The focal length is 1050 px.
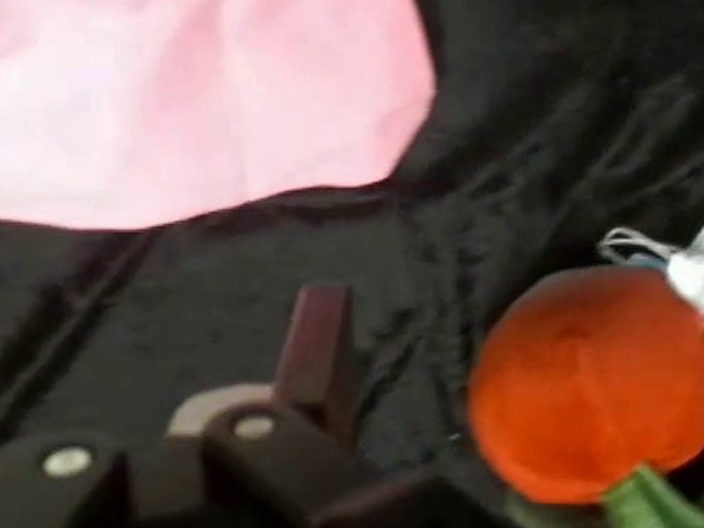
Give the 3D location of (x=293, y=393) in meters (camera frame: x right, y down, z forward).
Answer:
(-0.007, 0.015, 0.128)

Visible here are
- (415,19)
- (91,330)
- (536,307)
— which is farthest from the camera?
(91,330)

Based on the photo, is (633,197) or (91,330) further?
(91,330)

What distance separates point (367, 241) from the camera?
377 millimetres

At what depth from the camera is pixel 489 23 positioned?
0.332 m

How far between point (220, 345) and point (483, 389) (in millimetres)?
113

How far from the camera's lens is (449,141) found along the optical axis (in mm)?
354

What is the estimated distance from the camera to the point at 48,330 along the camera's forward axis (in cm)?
41.2

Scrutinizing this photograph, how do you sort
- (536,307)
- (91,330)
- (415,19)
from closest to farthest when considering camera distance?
(415,19), (536,307), (91,330)

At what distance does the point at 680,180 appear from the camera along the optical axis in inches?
13.83

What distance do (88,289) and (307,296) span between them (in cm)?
26.3

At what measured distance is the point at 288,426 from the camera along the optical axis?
0.388 feet

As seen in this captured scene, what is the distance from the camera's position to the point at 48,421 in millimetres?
435

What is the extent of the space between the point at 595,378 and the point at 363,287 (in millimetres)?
102

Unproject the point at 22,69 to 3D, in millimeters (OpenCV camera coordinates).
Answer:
(-95, -57, 310)

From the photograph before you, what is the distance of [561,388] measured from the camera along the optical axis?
32.1cm

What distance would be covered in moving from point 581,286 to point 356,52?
0.103 meters

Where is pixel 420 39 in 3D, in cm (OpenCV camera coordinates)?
(2.1, -6.8, 31.3)

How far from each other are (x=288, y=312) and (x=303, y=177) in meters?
0.067

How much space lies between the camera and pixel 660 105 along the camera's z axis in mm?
339

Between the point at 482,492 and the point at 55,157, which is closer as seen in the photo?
the point at 55,157

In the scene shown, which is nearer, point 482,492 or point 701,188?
point 701,188

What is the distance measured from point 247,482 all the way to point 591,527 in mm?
267
